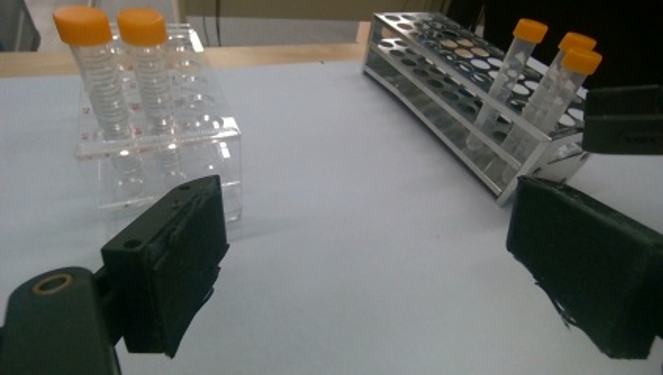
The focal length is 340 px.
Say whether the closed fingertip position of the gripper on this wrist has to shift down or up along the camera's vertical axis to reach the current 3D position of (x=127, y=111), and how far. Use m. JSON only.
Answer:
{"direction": "up", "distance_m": 0.044}

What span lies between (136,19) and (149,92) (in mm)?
38

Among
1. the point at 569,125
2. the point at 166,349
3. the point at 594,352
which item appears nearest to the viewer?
the point at 166,349

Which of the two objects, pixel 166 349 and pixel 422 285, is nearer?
pixel 166 349

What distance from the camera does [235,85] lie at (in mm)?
364

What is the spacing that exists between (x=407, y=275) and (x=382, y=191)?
79mm

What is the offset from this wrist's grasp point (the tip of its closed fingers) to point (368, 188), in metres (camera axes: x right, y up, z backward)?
(0.021, 0.001, -0.170)

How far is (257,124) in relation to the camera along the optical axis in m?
0.320

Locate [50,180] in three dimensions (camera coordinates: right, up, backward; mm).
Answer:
(-196, 5, -235)

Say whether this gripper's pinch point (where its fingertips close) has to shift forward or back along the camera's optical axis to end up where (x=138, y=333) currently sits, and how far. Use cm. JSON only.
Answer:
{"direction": "back", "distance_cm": 4.6}

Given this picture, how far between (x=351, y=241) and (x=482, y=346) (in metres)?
0.102

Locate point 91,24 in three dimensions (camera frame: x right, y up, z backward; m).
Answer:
(-0.107, 0.073, -0.151)

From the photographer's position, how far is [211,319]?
0.605ft

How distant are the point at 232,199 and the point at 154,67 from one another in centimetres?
8.9

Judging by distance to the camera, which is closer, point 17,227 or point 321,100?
point 17,227

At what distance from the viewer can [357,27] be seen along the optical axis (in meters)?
2.367

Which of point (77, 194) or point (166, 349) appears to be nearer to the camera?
point (166, 349)

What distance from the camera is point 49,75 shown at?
355mm

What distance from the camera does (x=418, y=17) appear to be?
394 mm

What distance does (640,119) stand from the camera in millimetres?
197

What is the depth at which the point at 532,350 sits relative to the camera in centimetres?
20.2

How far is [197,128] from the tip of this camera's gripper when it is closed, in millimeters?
119

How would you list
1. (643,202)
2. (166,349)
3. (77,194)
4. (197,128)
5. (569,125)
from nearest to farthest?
(166,349) → (197,128) → (77,194) → (569,125) → (643,202)

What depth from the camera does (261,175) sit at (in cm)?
27.2

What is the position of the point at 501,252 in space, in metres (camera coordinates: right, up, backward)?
(0.128, -0.049, -0.255)

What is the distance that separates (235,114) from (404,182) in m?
0.171

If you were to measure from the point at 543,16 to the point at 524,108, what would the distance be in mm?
1168
